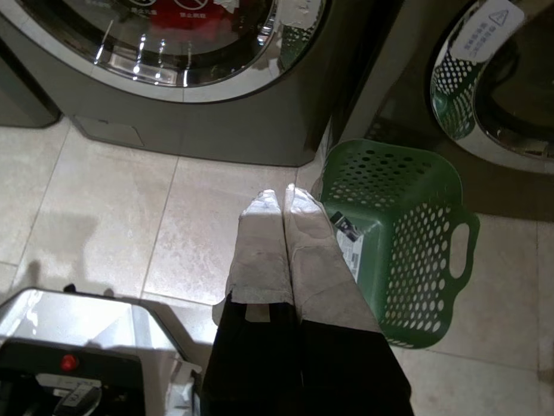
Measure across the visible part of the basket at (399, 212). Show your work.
Actual size ≈ 37.3 cm
Endpoints: (367, 140), (449, 321)
Apparent size = √((449 − 367)² + (321 − 140)²) = 199 px
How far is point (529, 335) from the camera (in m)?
0.96
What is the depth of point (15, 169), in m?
1.09
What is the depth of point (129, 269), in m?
1.00
